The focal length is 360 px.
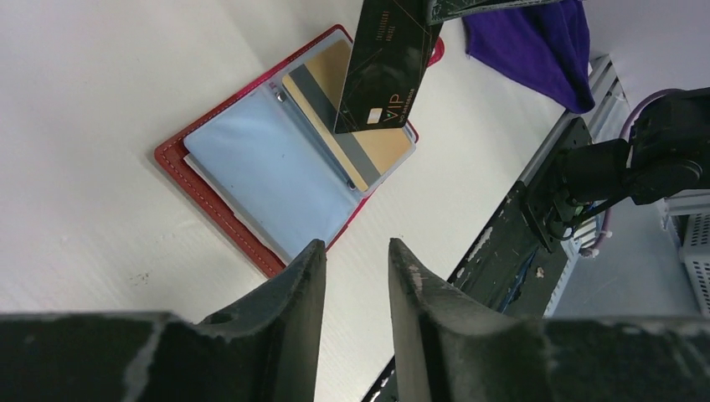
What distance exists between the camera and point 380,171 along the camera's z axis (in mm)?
242

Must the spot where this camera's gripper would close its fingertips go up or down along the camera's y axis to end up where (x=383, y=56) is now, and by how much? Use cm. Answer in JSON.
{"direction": "up", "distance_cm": 9.9}

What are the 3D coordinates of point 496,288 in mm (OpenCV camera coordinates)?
(121, 77, 322)

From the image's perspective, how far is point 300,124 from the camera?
217mm

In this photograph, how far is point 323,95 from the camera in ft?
0.732

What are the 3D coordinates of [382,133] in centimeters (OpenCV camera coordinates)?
(1.4, -4.6, 24.4)

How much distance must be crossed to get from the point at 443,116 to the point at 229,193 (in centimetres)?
20.1

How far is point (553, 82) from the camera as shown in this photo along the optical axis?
0.434 meters

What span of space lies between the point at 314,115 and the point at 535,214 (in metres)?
0.259

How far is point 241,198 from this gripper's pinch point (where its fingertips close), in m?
0.076

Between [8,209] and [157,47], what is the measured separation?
3.92 inches

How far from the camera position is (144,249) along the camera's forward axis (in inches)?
6.69

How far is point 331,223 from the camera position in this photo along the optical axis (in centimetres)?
22.0

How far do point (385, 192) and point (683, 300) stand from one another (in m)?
0.680

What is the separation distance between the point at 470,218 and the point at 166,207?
0.237 meters

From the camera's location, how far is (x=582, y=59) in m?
0.471

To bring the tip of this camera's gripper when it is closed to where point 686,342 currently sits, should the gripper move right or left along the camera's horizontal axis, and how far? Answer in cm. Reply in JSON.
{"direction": "right", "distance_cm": 3.1}

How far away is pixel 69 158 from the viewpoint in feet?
0.517

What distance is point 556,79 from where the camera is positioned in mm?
437

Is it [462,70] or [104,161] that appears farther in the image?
[462,70]

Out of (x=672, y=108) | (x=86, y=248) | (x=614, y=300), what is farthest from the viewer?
(x=614, y=300)

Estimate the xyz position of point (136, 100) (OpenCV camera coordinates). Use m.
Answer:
(-0.110, -0.050, 0.176)

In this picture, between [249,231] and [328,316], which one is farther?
[328,316]

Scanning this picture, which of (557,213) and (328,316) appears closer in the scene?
(328,316)

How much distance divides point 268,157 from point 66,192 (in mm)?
92

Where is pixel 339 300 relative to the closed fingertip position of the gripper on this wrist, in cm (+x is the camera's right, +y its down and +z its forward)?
(-1.1, 4.3, 7.9)

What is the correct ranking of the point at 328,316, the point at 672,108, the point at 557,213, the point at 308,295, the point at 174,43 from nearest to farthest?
the point at 308,295
the point at 174,43
the point at 328,316
the point at 672,108
the point at 557,213
